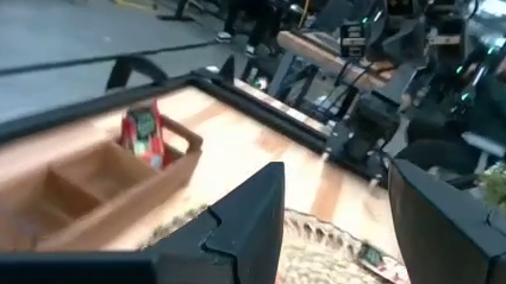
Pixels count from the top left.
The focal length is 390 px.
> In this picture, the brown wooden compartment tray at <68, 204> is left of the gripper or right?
It's left for the brown wooden compartment tray at <68, 204>.
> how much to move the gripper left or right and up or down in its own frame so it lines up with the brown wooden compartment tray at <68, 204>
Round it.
In gripper coordinates, pointing the fingers straight at the brown wooden compartment tray at <68, 204> calls for a shift of 22 centimeters to the left and 14 centimeters down.
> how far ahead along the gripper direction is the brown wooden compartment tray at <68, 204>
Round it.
Estimated 19 centimeters.
